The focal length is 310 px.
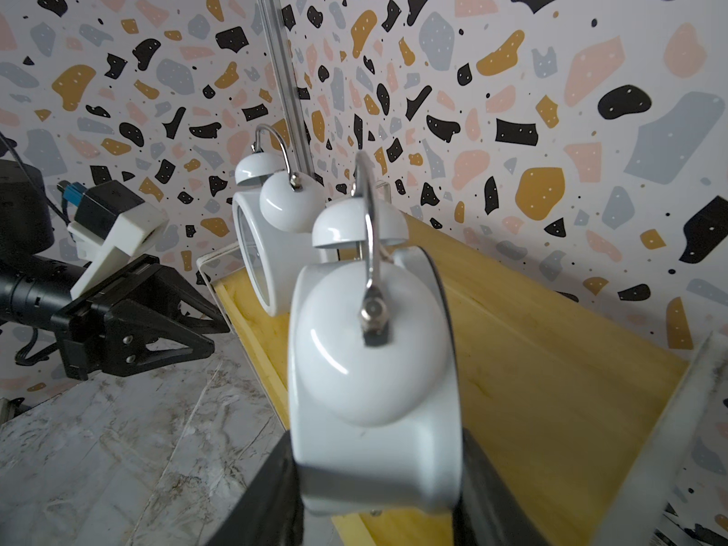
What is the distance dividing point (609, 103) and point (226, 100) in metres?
0.670

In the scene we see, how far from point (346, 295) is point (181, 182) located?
73.5 centimetres

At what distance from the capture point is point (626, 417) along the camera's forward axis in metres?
0.150

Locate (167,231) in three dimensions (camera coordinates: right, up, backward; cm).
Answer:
(-43.3, 8.6, -69.8)

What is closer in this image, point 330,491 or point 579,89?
point 330,491

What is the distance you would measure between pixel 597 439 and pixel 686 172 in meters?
0.246

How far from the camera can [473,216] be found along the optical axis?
1.476 ft

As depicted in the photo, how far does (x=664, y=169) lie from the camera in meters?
0.257

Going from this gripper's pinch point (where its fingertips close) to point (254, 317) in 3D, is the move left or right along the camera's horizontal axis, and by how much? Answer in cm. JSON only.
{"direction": "left", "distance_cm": 8.9}

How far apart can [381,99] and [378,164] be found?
107 mm

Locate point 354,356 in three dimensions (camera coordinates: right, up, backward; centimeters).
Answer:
(-0.2, -1.8, -6.9)

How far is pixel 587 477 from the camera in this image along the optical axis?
0.134m

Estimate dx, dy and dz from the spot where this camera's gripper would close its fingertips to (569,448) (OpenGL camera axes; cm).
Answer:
(9.4, -2.9, -4.8)

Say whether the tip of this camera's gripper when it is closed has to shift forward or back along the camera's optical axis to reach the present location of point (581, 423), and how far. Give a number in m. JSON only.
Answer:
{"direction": "forward", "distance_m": 0.055}

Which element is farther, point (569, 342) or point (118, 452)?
point (118, 452)

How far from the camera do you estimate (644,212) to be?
28.1cm

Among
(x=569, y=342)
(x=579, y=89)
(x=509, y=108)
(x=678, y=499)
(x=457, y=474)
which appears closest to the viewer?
(x=457, y=474)

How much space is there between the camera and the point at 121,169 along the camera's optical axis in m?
0.609

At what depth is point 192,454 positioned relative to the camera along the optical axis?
509 mm

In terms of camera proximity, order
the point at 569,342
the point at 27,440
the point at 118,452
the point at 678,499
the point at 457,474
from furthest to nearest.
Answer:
the point at 27,440
the point at 118,452
the point at 678,499
the point at 569,342
the point at 457,474

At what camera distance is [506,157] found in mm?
372

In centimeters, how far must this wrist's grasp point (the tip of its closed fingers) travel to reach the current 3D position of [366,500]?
1.7

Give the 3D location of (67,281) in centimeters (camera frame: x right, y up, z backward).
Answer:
(-24.7, -0.7, -26.7)

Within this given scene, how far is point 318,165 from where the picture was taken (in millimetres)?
770

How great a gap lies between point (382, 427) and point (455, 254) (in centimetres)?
21.2

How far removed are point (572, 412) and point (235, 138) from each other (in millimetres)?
752
